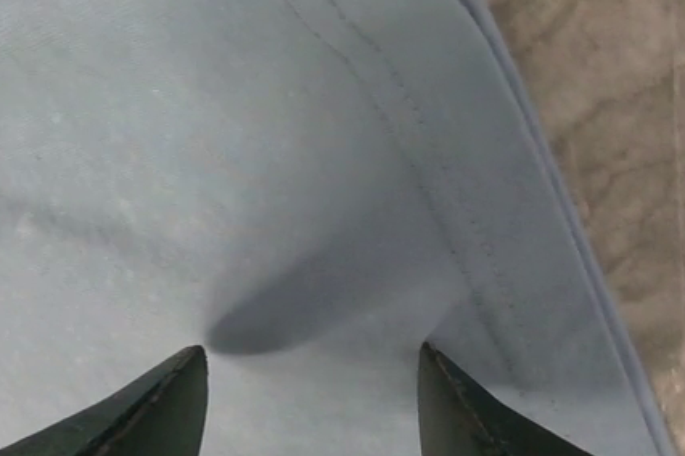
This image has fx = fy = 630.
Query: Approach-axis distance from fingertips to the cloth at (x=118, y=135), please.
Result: approx. 31 millimetres
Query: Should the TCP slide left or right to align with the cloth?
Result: left
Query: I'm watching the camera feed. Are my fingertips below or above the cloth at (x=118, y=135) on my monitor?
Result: below
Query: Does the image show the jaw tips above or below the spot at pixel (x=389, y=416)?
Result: above
